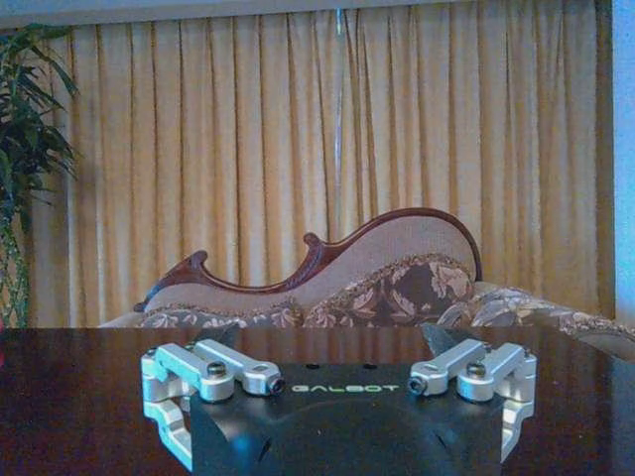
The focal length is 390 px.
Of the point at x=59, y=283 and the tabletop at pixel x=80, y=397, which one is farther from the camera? The point at x=59, y=283 is further.
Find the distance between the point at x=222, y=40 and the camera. 2.45 m.
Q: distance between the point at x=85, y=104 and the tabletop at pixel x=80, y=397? Roughly 2.61 m in a straight line.
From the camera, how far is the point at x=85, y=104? 2.51 m from the camera.
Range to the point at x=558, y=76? About 2.34 m from the camera.
